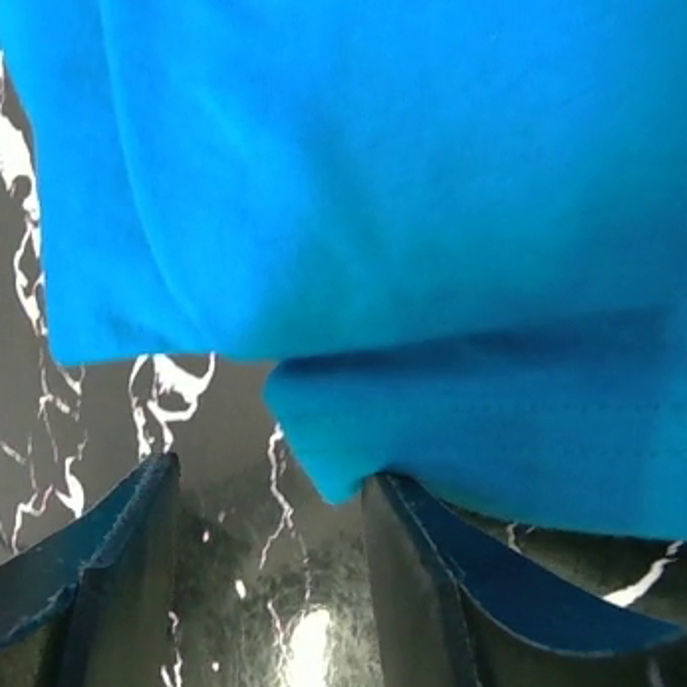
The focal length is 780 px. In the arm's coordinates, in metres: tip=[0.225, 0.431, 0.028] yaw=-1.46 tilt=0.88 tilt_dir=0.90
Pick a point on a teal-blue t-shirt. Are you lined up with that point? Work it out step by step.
Teal-blue t-shirt: at (537, 165)
Spot straight below the gripper: (318, 451)
Error right in the picture: about 0.047 m
Error up in the picture: about 0.058 m
Picture right, in the arm's axes = (cos(yaw), sin(yaw)) = (cos(-1.46), sin(-1.46)) = (0.111, -0.994)
Picture up, in the arm's axes = (-sin(yaw), cos(yaw)) = (0.994, 0.111)
Move = error right * picture right + error up * picture up = 0.047 * (0.111, -0.994) + 0.058 * (0.994, 0.111) = (0.063, -0.040) m
Target = tip + move = (0.225, 0.431) + (0.063, -0.040) = (0.288, 0.391) m
Length of the move = sqrt(0.063^2 + (-0.040)^2) = 0.075 m
Lined up (within 0.02 m)? 0.075 >= 0.02, so no
